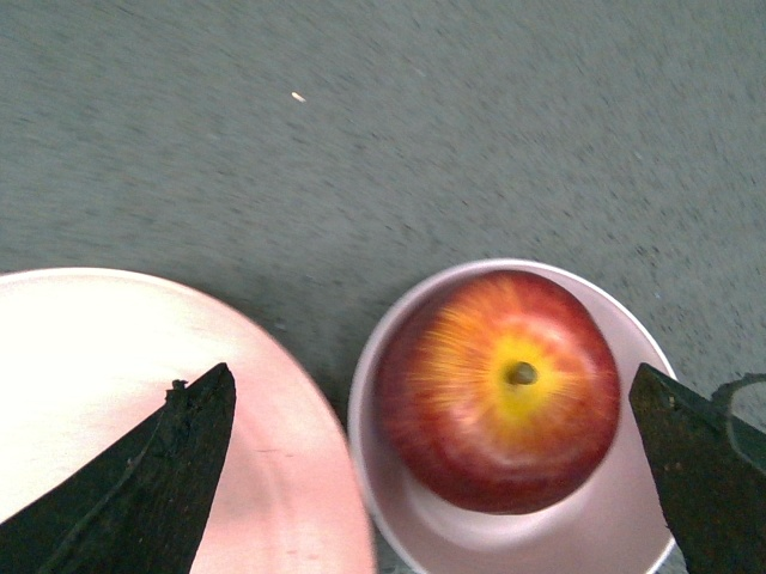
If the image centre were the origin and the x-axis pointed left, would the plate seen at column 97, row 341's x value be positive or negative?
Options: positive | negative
positive
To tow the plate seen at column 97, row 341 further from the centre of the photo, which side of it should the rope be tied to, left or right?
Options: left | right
left
